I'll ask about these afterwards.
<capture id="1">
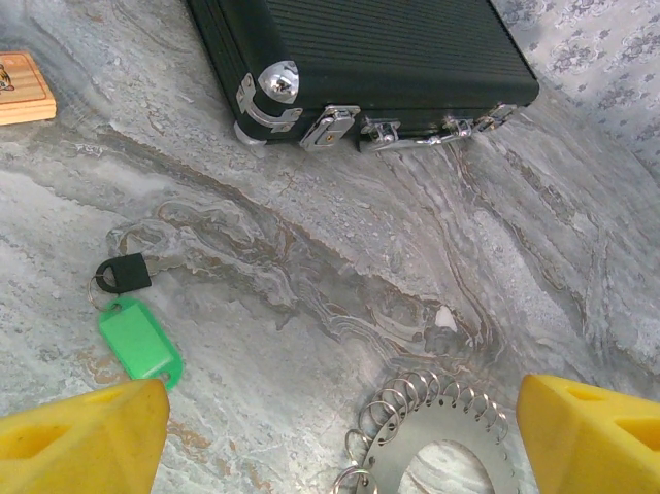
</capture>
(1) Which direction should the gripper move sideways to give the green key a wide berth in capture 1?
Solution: right
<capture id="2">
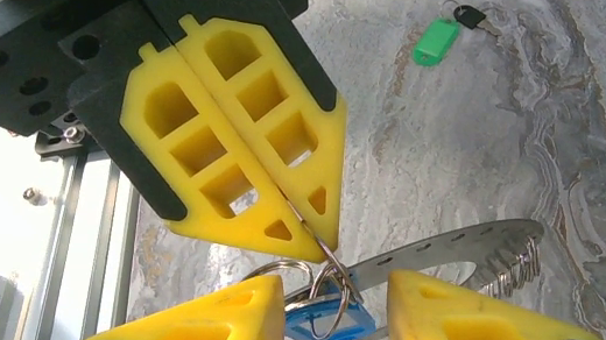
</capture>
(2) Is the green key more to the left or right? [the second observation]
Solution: right
